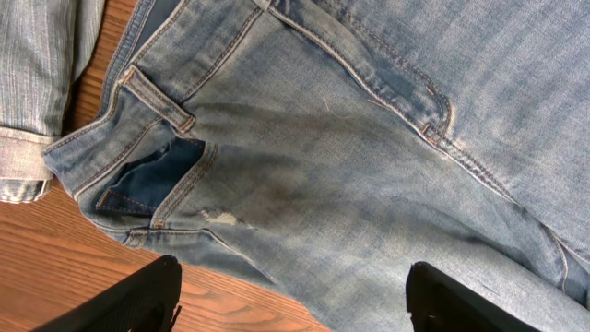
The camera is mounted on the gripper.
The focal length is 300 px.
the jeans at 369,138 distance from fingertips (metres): 0.131
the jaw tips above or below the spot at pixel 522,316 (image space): above
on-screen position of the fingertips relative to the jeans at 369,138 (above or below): below
